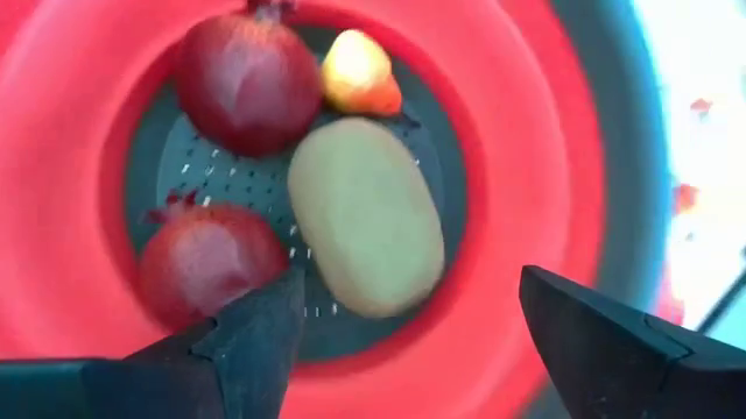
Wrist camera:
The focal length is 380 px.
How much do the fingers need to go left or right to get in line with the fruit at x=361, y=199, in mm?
15 millimeters to the left

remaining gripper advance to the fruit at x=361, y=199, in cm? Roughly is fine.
2 centimeters

